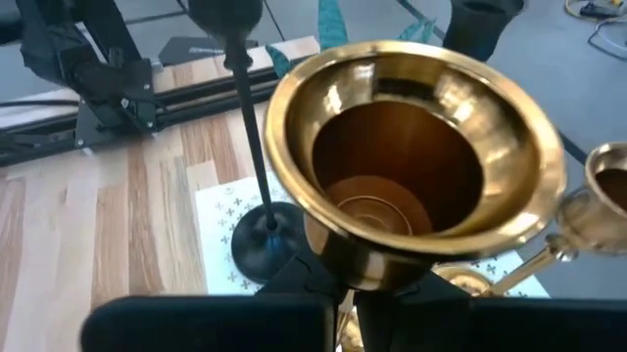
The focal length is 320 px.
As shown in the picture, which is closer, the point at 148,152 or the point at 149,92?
the point at 148,152

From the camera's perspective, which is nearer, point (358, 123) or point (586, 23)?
point (358, 123)

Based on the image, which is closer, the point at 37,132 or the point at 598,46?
the point at 37,132

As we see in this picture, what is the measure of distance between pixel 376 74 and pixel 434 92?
16 millimetres

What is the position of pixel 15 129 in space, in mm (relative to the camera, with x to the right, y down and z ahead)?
(-479, -77, 506)

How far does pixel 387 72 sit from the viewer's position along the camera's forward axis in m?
0.083

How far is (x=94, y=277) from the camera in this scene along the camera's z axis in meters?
0.393

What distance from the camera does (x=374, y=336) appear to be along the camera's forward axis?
0.227ft

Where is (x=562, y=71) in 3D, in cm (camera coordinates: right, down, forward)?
(157.7, -66.8, 199.2)

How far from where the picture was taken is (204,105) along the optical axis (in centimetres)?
56.3

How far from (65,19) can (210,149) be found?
0.809ft

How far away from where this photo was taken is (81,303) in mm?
374

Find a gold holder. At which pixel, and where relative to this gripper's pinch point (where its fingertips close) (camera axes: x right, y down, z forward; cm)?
(411, 157), offset (1.7, -2.4, -1.9)

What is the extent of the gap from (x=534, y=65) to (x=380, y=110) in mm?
2509

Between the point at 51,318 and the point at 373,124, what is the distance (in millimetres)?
459

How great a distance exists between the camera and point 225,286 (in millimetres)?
230

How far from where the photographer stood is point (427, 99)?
8.5 cm

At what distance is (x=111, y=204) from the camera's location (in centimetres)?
45.7
